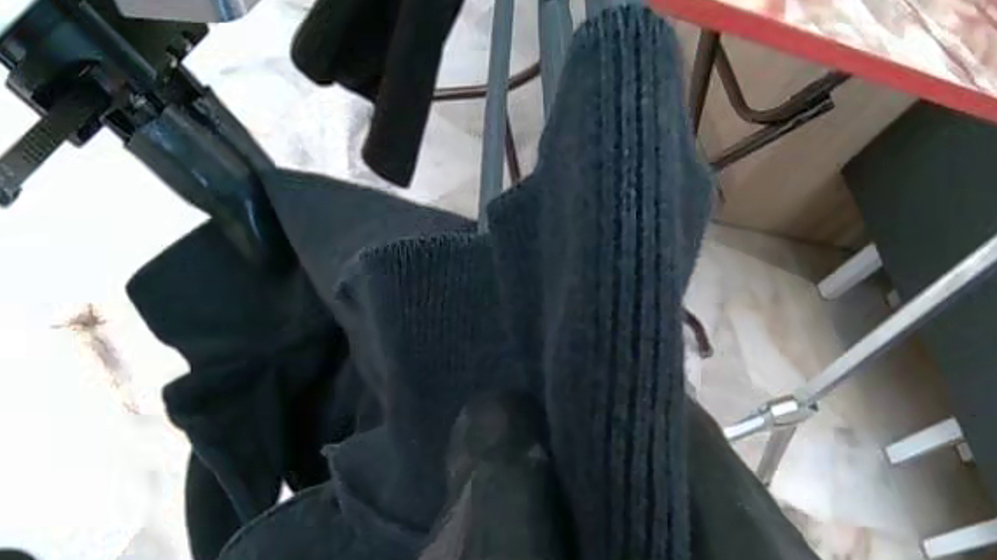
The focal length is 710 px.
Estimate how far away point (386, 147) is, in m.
0.742
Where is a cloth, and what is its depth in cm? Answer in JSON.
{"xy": [377, 27], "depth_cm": 67.1}
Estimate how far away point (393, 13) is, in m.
0.663
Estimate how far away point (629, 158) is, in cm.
6.1
